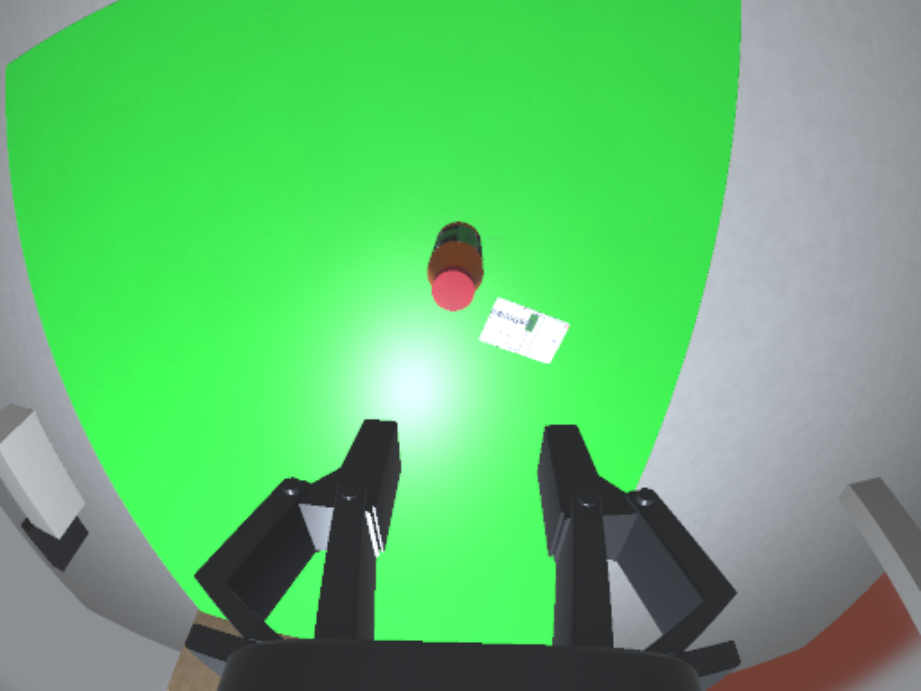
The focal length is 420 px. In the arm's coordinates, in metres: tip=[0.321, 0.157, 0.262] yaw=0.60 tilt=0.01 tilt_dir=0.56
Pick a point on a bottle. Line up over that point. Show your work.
Bottle: at (456, 263)
Where the gripper would land: (471, 251)
Offset right in the image ≈ -0.011 m
Offset up in the image ≈ -0.003 m
Image right, in the arm's axes = (cos(yaw), sin(yaw)) = (cos(0.60), sin(0.60)) = (0.825, 0.565)
Image up, in the arm's axes = (-sin(yaw), cos(yaw)) = (-0.565, 0.825)
Move = offset right * image right + offset up * image up = -0.011 * (0.825, 0.565) + (-0.003) * (-0.565, 0.825) = (-0.007, -0.009) m
Goal = tip + move = (0.321, 0.157) + (-0.007, -0.009) = (0.314, 0.148) m
Length of the move = sqrt((-0.007)^2 + (-0.009)^2) = 0.011 m
Lined up already (within 0.02 m)? 0.011 < 0.02, so yes
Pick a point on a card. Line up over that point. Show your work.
Card: at (524, 330)
Where the gripper would land: (471, 251)
Offset right in the image ≈ 0.060 m
Offset up in the image ≈ -0.111 m
Image right, in the arm's axes = (cos(yaw), sin(yaw)) = (cos(0.60), sin(0.60)) = (0.825, 0.565)
Image up, in the arm's axes = (-sin(yaw), cos(yaw)) = (-0.565, 0.825)
Move = offset right * image right + offset up * image up = 0.060 * (0.825, 0.565) + (-0.111) * (-0.565, 0.825) = (0.112, -0.058) m
Goal = tip + move = (0.321, 0.157) + (0.112, -0.058) = (0.433, 0.099) m
Length of the move = sqrt(0.112^2 + (-0.058)^2) = 0.126 m
Lined up already (within 0.02 m)? 0.126 >= 0.02, so no
